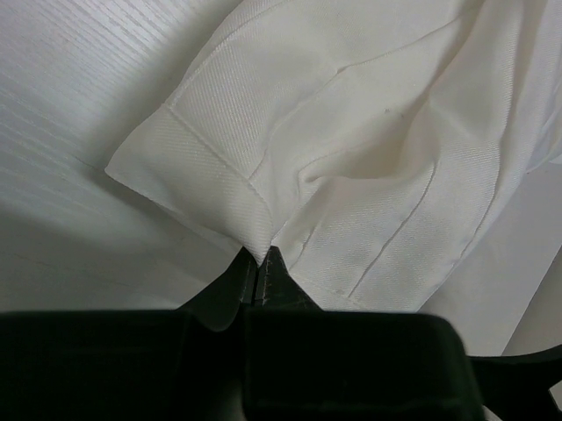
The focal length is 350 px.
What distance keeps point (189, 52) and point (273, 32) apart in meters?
0.040

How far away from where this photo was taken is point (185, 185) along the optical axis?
0.143 metres

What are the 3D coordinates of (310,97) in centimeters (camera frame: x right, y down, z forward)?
(1.9, -6.0, 17.7)

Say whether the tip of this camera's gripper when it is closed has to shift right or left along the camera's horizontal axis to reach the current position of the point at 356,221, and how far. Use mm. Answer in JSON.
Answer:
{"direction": "right", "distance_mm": 55}

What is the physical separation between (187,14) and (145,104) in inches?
1.53

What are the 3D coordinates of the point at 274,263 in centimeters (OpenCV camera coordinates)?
(0.0, 1.7, 11.9)

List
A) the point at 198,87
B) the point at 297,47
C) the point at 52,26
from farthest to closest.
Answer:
1. the point at 297,47
2. the point at 198,87
3. the point at 52,26

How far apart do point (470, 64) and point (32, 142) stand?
256mm

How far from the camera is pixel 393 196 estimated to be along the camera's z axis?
0.709 ft

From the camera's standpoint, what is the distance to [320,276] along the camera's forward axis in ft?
0.730

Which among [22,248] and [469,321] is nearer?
[22,248]

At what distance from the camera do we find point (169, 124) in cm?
13.5

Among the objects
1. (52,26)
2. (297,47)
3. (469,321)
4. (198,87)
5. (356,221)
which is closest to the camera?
(52,26)

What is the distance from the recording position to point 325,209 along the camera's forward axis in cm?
20.6

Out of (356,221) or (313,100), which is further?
(356,221)

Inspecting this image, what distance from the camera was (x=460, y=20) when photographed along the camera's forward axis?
227 millimetres

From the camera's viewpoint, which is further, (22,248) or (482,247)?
(482,247)

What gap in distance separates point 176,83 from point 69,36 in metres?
0.039

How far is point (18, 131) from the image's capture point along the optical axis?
0.115m

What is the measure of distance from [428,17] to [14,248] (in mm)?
248

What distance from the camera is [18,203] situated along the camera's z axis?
0.122 metres

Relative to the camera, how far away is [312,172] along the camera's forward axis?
20.2 cm

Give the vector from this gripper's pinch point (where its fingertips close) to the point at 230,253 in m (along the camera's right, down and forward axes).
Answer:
(-0.018, 0.004, 0.037)

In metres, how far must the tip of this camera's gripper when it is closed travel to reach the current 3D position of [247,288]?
0.054

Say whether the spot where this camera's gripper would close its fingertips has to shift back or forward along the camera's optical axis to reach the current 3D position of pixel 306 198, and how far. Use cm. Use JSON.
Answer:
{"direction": "forward", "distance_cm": 5.6}

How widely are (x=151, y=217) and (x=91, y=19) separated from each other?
0.255ft

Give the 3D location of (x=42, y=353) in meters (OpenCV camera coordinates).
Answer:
(-0.022, 0.013, 0.032)
